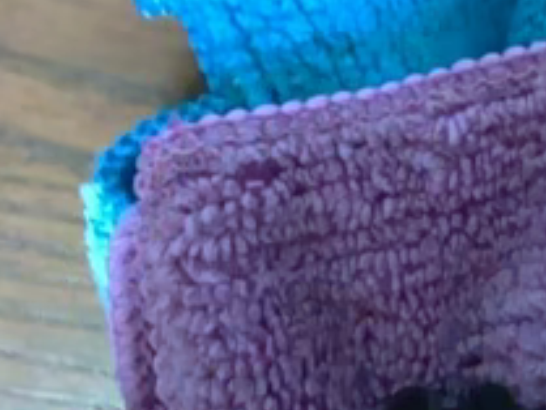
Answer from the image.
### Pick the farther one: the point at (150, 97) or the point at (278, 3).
point at (150, 97)

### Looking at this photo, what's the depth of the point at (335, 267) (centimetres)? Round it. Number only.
9

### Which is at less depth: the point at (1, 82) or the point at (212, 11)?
point at (212, 11)

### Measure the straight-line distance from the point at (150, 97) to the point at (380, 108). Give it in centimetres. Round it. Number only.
6

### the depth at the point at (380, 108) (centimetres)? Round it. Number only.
9

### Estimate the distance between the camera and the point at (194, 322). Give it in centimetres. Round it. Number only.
9

